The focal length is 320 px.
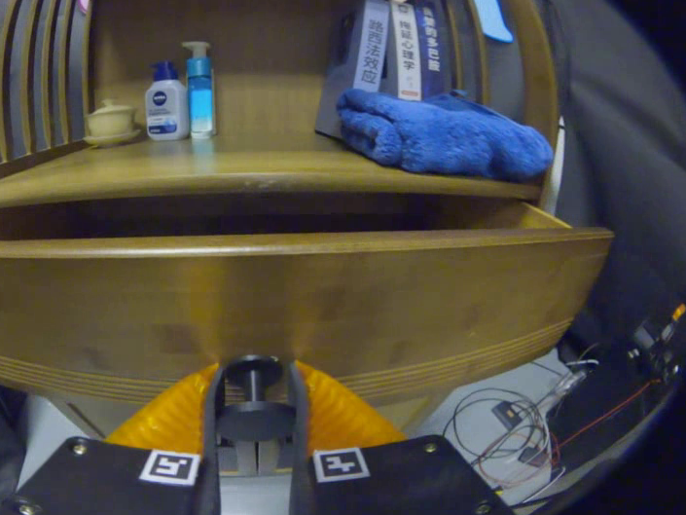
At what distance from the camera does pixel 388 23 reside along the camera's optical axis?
308 mm

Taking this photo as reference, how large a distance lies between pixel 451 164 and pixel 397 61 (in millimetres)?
239

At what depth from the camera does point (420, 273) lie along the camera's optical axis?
138 mm

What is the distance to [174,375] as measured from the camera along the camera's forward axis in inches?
5.11

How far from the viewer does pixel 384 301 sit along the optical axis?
140 mm

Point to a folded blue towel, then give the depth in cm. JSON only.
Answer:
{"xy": [443, 138], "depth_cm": 21.3}

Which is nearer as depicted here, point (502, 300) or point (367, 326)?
point (367, 326)

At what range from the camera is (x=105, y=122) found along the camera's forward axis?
313 mm

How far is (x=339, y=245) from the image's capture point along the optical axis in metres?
0.121

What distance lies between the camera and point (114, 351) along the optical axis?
114mm

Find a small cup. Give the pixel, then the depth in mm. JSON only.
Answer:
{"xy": [111, 121], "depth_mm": 317}

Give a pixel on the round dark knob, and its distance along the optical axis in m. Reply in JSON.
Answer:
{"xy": [253, 371], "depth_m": 0.131}

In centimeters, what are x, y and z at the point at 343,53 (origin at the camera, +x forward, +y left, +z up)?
(37.9, -2.5, 34.0)

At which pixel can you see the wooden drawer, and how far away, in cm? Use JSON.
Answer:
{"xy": [253, 306], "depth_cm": 12.1}

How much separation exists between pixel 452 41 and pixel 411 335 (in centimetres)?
41.8

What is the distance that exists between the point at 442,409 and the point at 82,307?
0.981 meters

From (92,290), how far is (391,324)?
13.4 centimetres

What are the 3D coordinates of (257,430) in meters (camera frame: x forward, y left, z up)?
(0.111, 0.030, -0.083)

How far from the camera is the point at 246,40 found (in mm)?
396

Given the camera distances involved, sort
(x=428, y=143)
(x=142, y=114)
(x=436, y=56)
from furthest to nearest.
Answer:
(x=142, y=114) → (x=436, y=56) → (x=428, y=143)

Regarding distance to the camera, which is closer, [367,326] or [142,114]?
[367,326]
